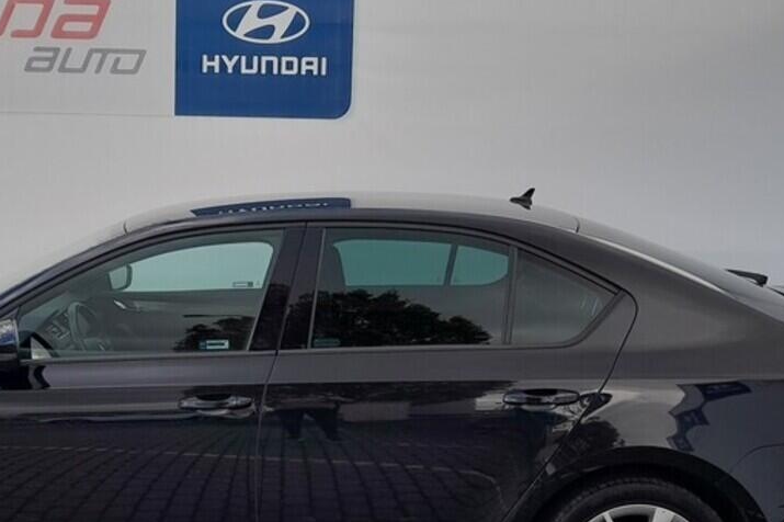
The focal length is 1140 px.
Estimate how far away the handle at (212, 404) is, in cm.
345.9
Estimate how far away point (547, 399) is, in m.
3.43
